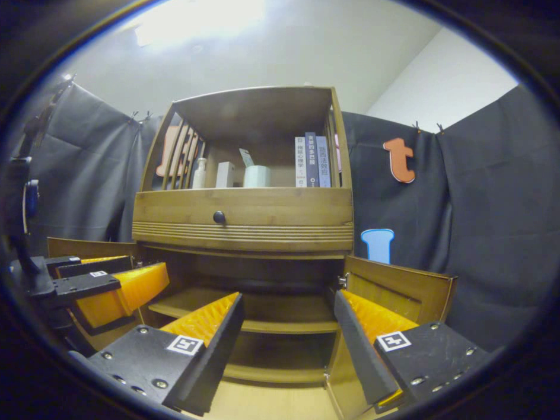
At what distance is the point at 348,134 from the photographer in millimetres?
277

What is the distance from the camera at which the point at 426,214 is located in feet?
0.715

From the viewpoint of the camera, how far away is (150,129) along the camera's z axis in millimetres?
261

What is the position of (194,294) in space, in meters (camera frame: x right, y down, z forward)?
(-0.090, 0.099, 0.166)

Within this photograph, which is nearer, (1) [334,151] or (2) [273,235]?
(2) [273,235]

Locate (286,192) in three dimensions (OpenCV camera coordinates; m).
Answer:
(0.004, -0.012, 0.117)

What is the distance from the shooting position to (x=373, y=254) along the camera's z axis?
20.8 centimetres

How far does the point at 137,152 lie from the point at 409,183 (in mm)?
447

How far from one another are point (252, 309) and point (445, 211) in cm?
30.8

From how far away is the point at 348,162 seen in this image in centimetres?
12.3

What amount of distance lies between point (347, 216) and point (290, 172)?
0.142 meters

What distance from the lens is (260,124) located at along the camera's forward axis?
236 millimetres

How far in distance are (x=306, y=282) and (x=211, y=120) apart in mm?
265

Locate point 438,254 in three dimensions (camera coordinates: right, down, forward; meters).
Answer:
(0.235, 0.073, 0.200)

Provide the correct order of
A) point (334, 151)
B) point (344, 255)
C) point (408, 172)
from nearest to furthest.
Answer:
point (344, 255)
point (334, 151)
point (408, 172)

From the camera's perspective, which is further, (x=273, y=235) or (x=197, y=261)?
(x=197, y=261)

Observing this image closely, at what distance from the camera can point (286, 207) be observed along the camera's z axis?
0.114 metres

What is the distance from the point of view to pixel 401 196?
0.230m

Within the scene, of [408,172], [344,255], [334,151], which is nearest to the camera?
[344,255]

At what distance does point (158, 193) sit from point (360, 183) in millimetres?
237

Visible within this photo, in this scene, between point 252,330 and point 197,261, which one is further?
point 197,261

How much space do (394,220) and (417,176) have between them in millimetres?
101

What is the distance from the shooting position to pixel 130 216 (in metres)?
0.234
